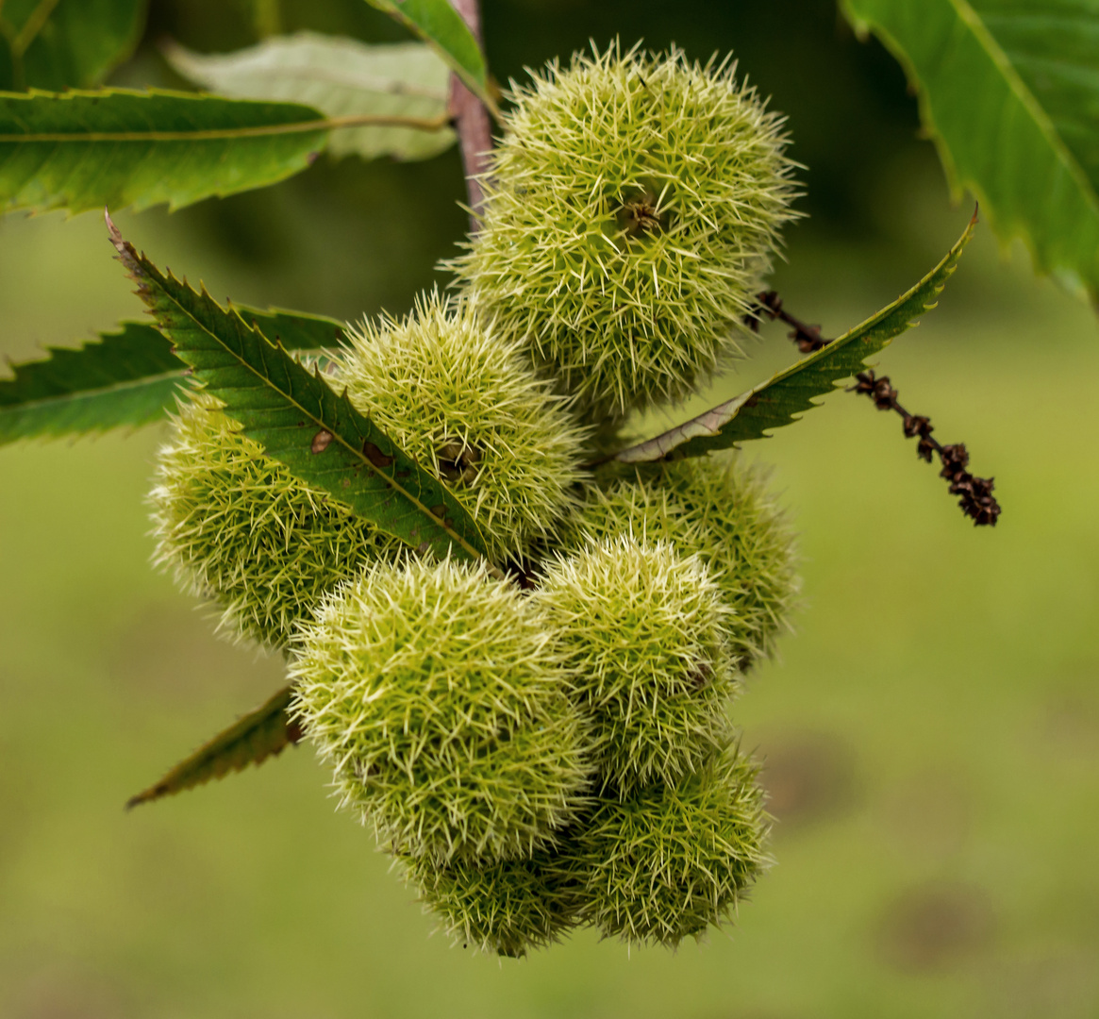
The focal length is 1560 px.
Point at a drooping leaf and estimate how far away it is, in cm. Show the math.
Position in the image: (301, 418)
Edges: (107, 220), (476, 557)
Apparent size = √((476 - 107)² + (557 - 220)²) = 500 px
Real size ≈ 7.7 cm
Distance = focal length · real size / apparent size = 1560 · 7.7 / 500 = 24.0 cm
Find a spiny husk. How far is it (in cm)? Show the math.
Position in the image: (631, 221)
Edges: (581, 406), (677, 50)
Apparent size = √((677 - 581)² + (406 - 50)²) = 369 px
Real size ≈ 6.2 cm
Distance = focal length · real size / apparent size = 1560 · 6.2 / 369 = 26.2 cm
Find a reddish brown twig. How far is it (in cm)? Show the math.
Position in the image: (886, 400)
Edges: (757, 294), (1000, 510)
Apparent size = √((1000 - 757)² + (510 - 294)²) = 325 px
Real size ≈ 5.5 cm
Distance = focal length · real size / apparent size = 1560 · 5.5 / 325 = 26.4 cm
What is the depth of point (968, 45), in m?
0.275
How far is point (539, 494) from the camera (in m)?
0.256
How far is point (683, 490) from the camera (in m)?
0.270
